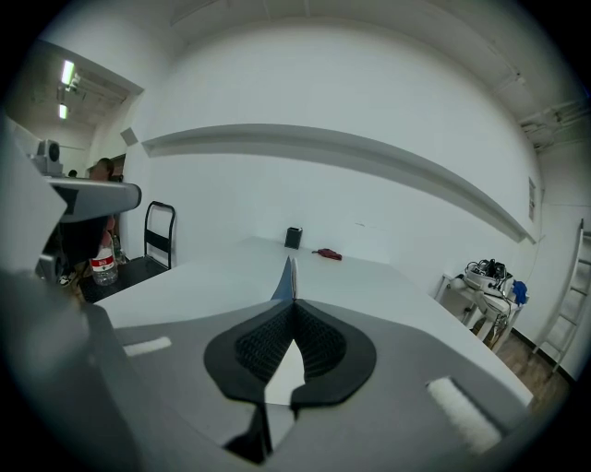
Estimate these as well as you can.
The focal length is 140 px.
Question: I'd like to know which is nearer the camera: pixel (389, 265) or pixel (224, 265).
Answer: Pixel (224, 265).

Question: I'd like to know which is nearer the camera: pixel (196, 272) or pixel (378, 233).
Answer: Pixel (196, 272).

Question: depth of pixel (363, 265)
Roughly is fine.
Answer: 68 cm.

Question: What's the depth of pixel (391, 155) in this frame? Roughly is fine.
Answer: 59 cm.

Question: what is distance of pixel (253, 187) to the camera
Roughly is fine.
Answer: 76 cm.

